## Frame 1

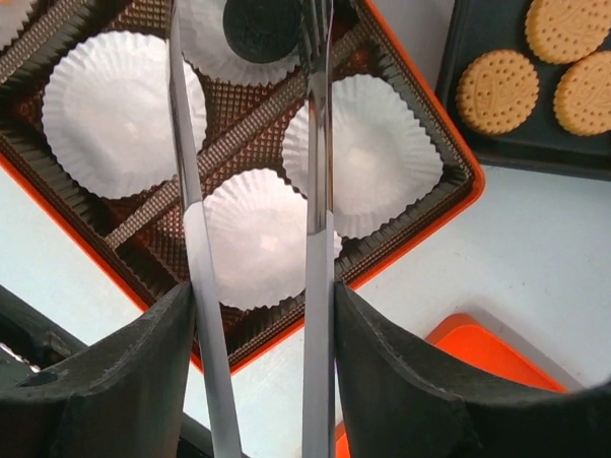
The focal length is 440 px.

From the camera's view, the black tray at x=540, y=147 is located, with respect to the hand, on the right.
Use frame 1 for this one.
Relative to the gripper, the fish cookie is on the right.
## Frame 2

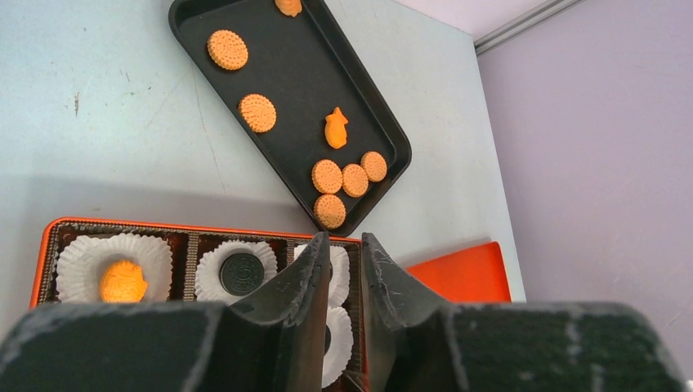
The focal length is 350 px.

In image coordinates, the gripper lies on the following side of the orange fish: right.
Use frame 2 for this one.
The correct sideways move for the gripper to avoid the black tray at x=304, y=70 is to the right.
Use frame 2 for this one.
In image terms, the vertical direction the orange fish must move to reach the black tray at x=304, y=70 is up.
